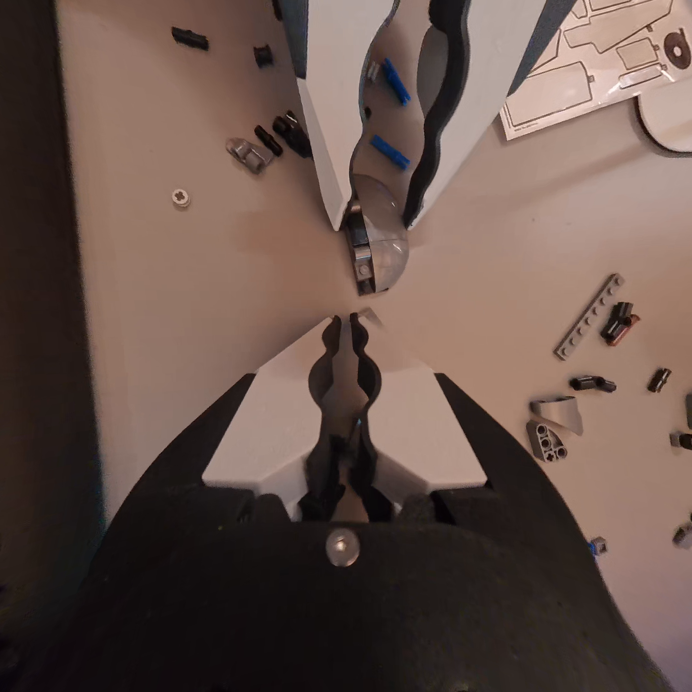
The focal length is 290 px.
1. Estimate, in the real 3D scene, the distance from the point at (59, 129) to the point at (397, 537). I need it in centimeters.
Approximately 21.5 centimeters.
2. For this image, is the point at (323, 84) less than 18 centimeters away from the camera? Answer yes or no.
Yes.
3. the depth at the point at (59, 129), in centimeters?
Approximately 13.6 centimeters.
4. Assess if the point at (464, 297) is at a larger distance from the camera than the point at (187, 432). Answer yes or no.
Yes.
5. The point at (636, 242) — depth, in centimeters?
Approximately 18.4 centimeters.
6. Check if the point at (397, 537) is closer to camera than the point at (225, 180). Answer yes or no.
Yes.
